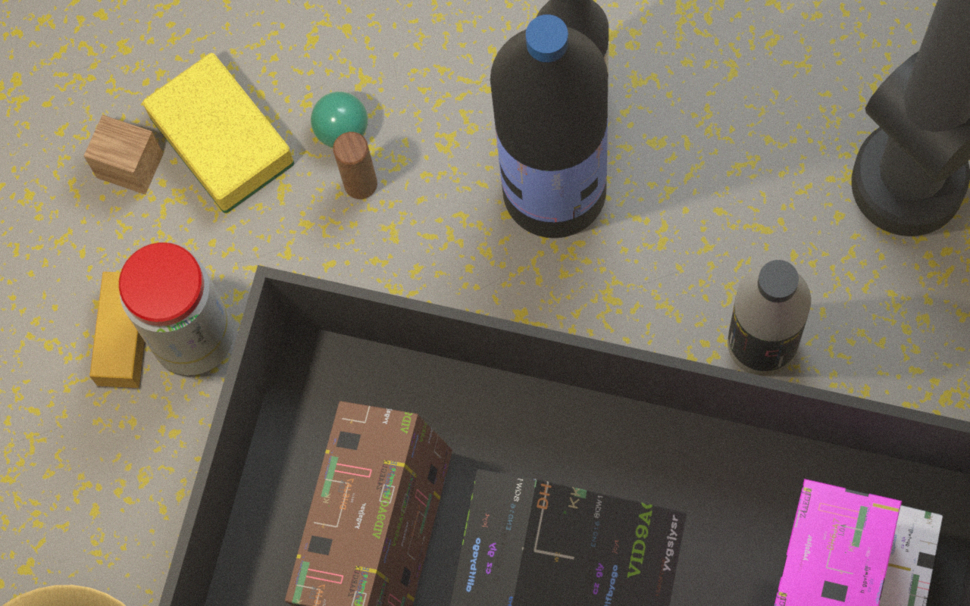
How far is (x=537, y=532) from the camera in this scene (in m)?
1.50

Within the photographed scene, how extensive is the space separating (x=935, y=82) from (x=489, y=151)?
0.43 m

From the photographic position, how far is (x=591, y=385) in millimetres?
1788

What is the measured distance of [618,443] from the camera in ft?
5.86

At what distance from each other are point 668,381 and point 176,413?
0.41 meters

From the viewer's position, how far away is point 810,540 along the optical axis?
5.273ft

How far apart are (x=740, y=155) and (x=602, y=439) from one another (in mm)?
275

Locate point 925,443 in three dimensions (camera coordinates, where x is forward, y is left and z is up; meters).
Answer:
(1.710, -0.343, -0.109)

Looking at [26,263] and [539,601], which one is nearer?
[539,601]

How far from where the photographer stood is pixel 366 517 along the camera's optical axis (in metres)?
1.67

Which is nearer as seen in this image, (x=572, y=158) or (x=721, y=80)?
(x=572, y=158)

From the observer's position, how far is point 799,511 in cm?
161.8

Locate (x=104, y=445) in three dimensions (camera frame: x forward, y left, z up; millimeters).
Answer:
(1808, 313, -117)

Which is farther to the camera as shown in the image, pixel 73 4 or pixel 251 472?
pixel 73 4

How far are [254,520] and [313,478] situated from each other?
0.06m

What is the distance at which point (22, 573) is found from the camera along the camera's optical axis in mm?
1779

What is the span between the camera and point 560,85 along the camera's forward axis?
1.59 m
